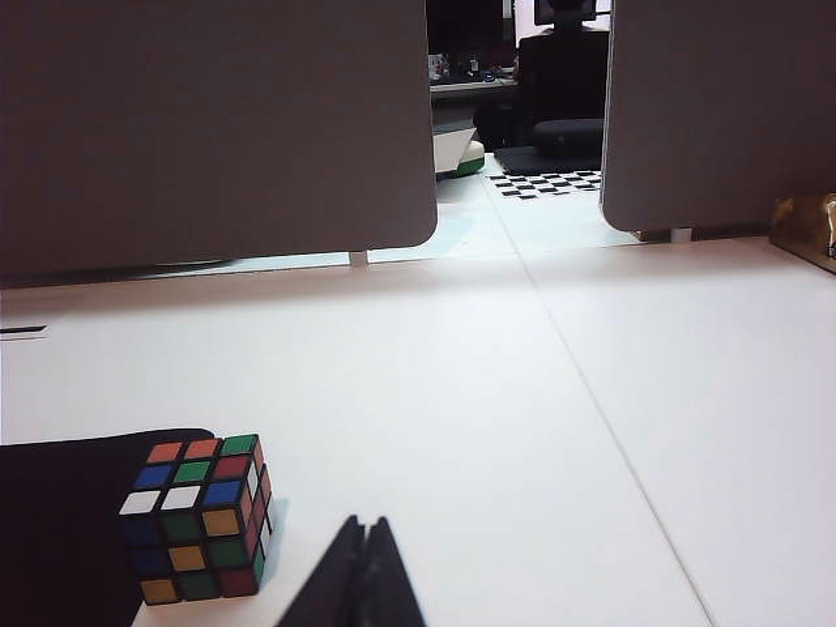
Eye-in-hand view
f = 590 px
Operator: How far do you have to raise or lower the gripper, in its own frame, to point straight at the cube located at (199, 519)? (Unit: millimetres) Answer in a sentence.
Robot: The up/down offset of the cube located at (199, 519) from the tool axis, in the tool frame, is 146 mm down.
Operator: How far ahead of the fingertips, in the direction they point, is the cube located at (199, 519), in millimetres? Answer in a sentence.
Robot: In the pointing direction, the distance still to close between the jaws and the cube located at (199, 519) is 123 mm.
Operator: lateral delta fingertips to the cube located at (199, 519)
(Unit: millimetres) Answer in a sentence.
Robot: Measured sideways from the fingers, the position of the cube located at (199, 519) is 99 mm to the left.
